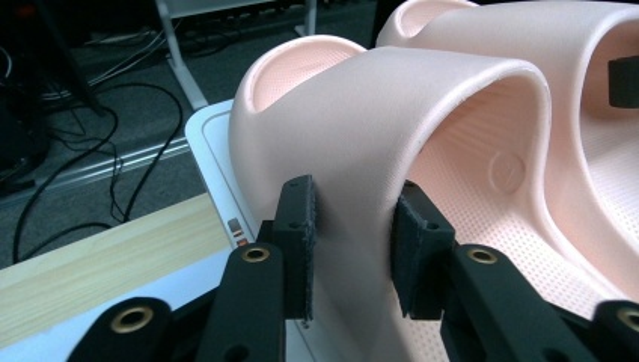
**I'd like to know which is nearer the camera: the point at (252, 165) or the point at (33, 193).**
The point at (252, 165).

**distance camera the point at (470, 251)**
7.2 cm.

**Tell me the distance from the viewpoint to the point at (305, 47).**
18.6 cm.

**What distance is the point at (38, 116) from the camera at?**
128.1 cm.

